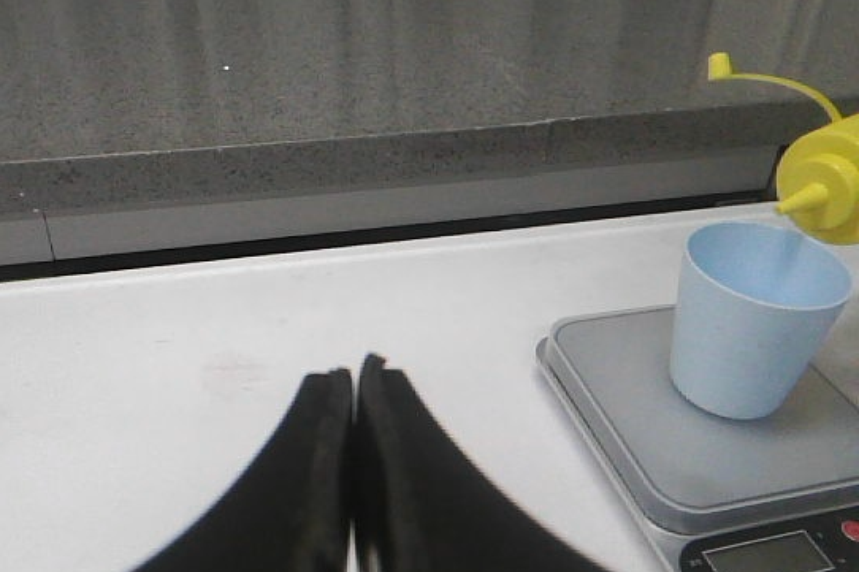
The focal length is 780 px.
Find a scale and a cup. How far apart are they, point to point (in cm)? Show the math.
Scale: at (744, 506), depth ≈ 36.3 cm
Cup: at (748, 336), depth ≈ 36.7 cm
Offset in the image plane ≈ 7.8 cm
Depth offset = 36.7 − 36.3 = 0.4 cm
Total distance = √(offset in the image plane² + depth offset²) = √(7.8² + 0.4²) = 7.8 cm
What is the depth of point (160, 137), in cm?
55.6
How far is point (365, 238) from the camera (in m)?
0.622
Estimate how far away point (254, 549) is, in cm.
7.0
